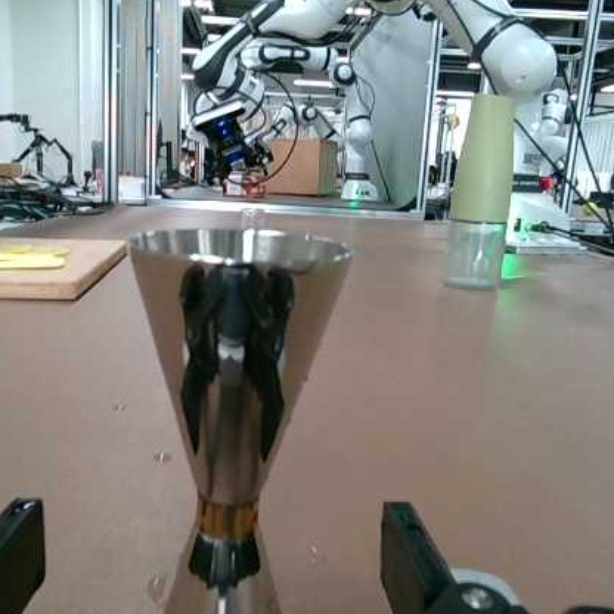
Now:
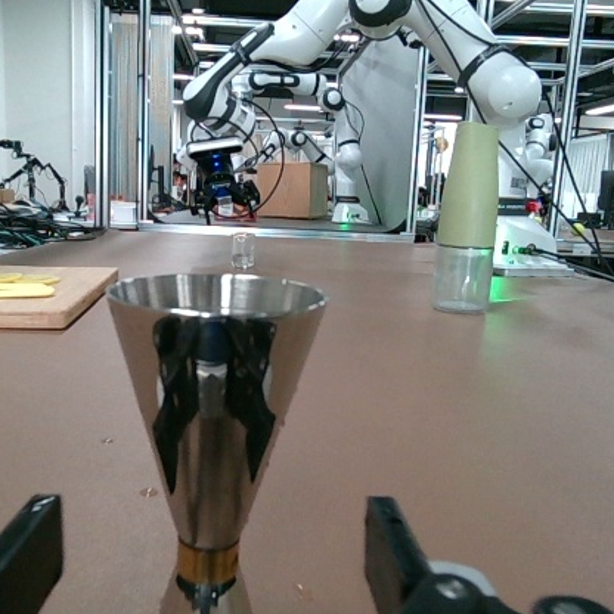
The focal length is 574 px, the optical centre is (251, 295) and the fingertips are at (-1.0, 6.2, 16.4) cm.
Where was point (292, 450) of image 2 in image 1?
[308, 420]
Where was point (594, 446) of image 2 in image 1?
[607, 419]
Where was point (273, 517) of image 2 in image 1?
[289, 484]
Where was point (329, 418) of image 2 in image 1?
[342, 389]
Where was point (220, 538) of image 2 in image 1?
[240, 494]
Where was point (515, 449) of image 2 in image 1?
[528, 421]
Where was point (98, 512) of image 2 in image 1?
[112, 476]
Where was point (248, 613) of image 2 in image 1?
[266, 572]
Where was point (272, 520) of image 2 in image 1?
[287, 486]
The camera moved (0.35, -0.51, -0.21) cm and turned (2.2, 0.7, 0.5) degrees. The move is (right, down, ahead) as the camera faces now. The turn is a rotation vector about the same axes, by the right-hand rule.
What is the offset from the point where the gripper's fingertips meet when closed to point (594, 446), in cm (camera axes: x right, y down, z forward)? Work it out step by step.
In image 1: (607, 419)
Lens distortion: small
Corrected for the turn = (607, 419) rotated by (-2.2, -0.7, -0.5) degrees = (602, 438)
Parallax in x = 602 − 594 = 8 px, too small to triangulate
Depth ≈ 33.1 cm
Right of the camera ≈ 20.0 cm
Down from the camera ≈ 8.8 cm
From the fingertips = (right, down, depth) − fingertips = (20.0, 8.8, 33.1) − (-1.0, 6.2, 16.4) = (21.0, 2.6, 16.7) cm
Between the fingers? no
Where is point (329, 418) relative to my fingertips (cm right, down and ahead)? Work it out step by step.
In image 1: (342, 389)
Lens distortion: small
Corrected for the turn = (342, 389) rotated by (-2.2, -0.7, -0.5) degrees = (336, 411)
Parallax in x = 336 − 329 = 7 px, too small to triangulate
Depth ≈ 35.9 cm
Right of the camera = (x − centre x) × depth / focal length = (329 − 251) × 35.9 / 574 = 4.9 cm
Down from the camera = (y − centre y) × depth / focal length = (418 − 295) × 35.9 / 574 = 7.7 cm
From the fingertips = (right, down, depth) − fingertips = (4.9, 7.7, 35.9) − (-1.0, 6.2, 16.4) = (5.9, 1.5, 19.5) cm
Between the fingers? no
